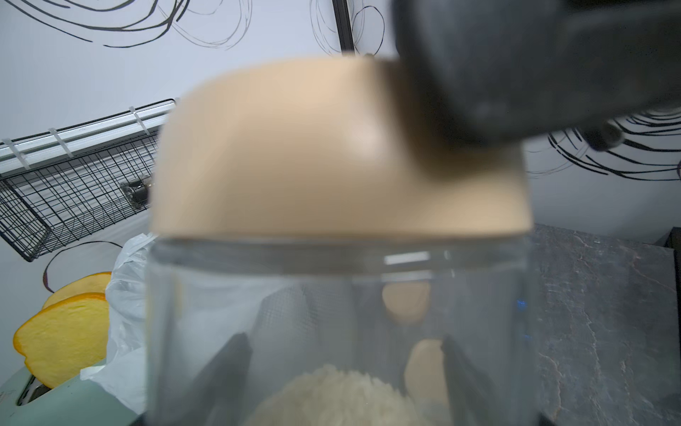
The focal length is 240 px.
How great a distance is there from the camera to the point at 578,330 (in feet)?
1.165

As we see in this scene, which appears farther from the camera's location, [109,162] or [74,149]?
[109,162]

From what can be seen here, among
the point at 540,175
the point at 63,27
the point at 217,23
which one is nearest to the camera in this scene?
the point at 63,27

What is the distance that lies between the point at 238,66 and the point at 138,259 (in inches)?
18.68

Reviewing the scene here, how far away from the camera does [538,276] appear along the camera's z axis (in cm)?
44.4

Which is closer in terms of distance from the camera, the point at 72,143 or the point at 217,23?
the point at 72,143

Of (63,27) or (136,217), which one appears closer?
(63,27)

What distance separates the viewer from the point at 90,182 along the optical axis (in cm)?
41.0

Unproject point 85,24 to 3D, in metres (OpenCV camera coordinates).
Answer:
(-0.419, -0.297, 0.392)

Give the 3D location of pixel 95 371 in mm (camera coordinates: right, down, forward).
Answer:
(-189, 113, 184)

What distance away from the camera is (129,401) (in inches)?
6.96

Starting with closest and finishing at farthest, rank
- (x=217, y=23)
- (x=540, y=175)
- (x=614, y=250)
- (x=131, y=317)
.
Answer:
(x=131, y=317) < (x=614, y=250) < (x=217, y=23) < (x=540, y=175)

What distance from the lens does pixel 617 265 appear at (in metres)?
0.421

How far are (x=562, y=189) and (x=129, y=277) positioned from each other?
0.792 m

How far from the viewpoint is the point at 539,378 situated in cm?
32.1

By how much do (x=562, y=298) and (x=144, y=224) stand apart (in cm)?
80.6

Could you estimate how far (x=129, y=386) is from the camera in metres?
0.177

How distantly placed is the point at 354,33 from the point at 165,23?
49.2cm

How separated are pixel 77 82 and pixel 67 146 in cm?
10.7

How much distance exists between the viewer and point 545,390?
0.309 meters

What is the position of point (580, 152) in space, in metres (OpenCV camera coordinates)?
(0.502, -0.124, 0.489)

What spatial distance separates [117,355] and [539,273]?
620 mm

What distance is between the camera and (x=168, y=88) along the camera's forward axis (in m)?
0.480
